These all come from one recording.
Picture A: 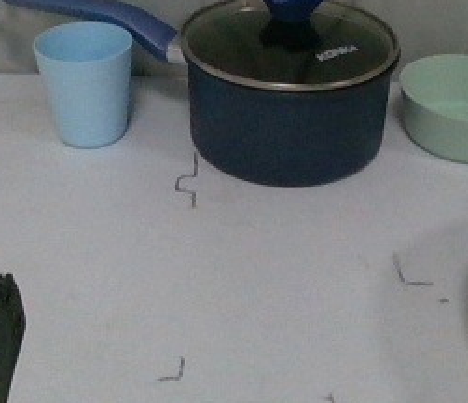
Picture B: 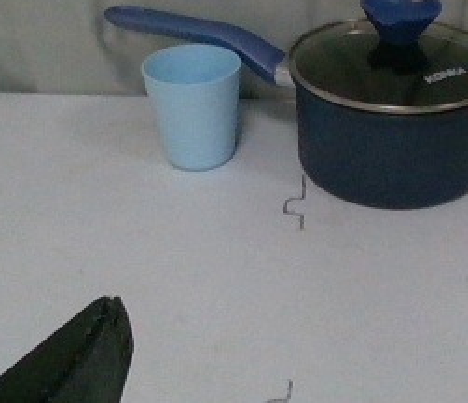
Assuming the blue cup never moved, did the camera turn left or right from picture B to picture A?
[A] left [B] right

B

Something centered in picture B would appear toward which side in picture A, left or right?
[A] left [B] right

A

